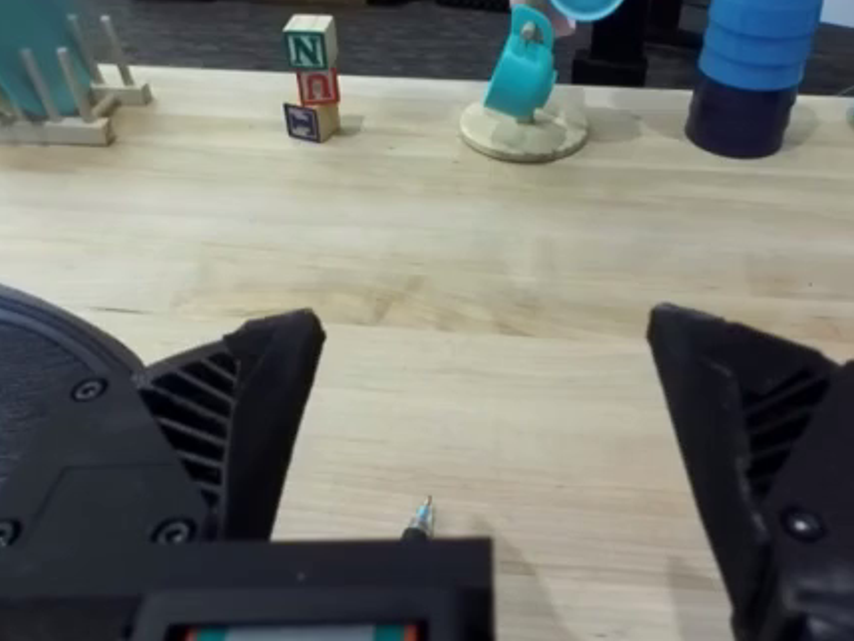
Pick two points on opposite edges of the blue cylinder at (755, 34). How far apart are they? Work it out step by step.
Actual size: about 7.0 cm
Endpoints: (708, 25), (812, 46)
Size in the image = sqrt((812 - 708)^2 + (46 - 25)^2) = 106 px
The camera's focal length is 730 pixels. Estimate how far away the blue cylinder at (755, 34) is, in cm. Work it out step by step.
Depth = focal length * actual size / size in the image = 730 * 7.0 / 106 = 48.2 cm
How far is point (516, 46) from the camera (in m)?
0.482
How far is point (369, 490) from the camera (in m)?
0.325
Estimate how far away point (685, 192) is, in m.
0.509
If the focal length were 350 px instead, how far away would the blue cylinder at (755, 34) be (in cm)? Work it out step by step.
Depth = focal length * actual size / size in the image = 350 * 7.0 / 106 = 23.1 cm
